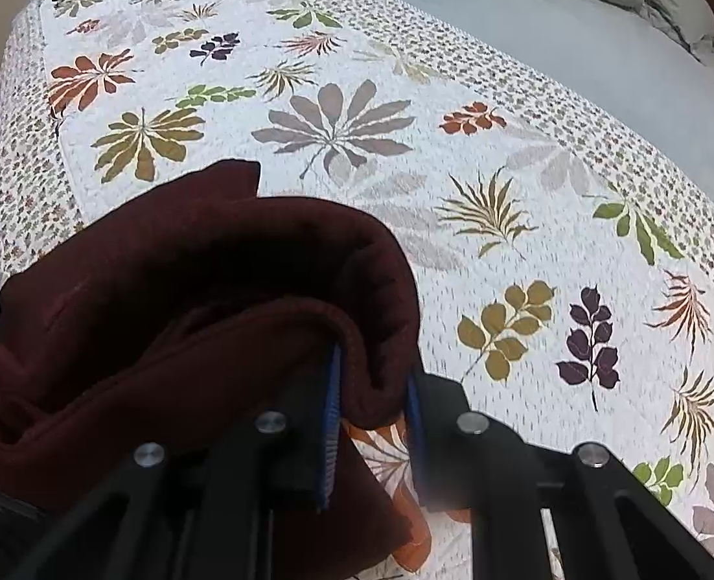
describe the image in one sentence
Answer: A black gripper with blue pads is holding a dark maroon piece of fabric over a white quilt with a colourful leaf print.
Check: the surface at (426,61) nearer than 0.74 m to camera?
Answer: yep
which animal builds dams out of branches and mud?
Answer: The beaver
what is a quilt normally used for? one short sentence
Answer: It's used to cover a bed and keep people warm.
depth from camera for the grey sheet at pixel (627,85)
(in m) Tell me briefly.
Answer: Somewhere near 0.527 m.
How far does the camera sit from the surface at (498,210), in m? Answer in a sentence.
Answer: I'd say 0.350 m.
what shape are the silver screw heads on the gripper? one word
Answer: Round
